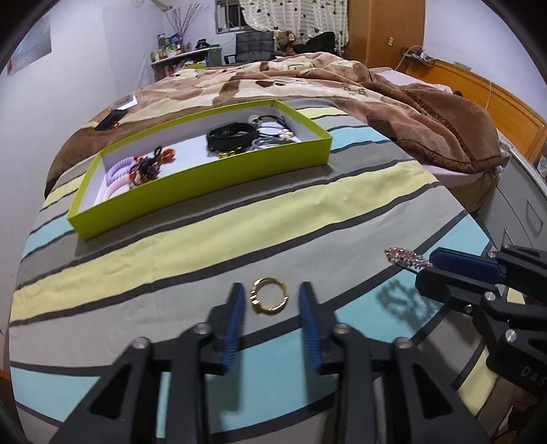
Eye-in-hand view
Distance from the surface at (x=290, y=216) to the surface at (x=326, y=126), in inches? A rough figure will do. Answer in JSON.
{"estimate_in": 8}
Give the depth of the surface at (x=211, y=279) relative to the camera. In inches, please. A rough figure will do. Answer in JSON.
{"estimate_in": 5}
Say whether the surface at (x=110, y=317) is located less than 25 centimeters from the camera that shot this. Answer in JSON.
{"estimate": true}
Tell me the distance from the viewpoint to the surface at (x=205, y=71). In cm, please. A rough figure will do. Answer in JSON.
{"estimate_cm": 109}
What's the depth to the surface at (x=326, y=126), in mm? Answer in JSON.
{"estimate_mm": 279}
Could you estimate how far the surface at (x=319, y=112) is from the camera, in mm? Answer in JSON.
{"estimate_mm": 320}
